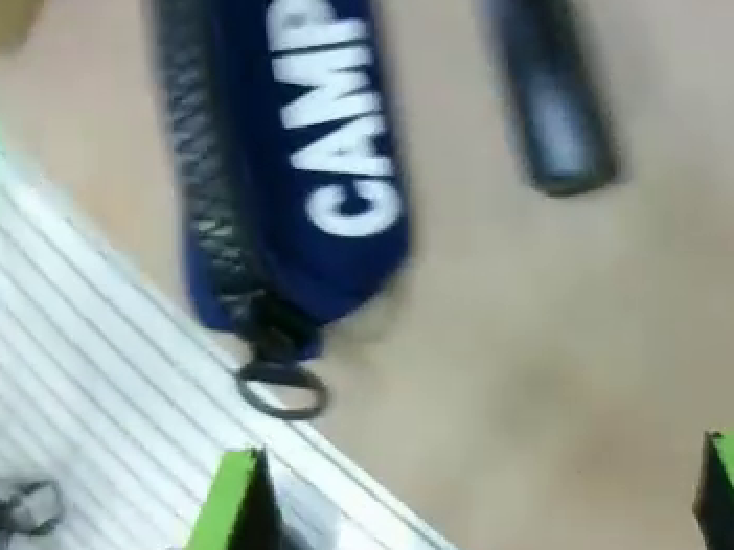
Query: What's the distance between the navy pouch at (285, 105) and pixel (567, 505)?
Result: 8.5 inches
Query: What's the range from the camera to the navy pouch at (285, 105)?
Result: 11.6 inches
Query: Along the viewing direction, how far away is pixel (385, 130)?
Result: 12.5 inches
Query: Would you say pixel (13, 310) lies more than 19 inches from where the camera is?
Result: yes
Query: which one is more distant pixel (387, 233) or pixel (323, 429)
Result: pixel (323, 429)
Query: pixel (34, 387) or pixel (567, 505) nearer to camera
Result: pixel (567, 505)
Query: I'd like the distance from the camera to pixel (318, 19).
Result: 11.8 inches
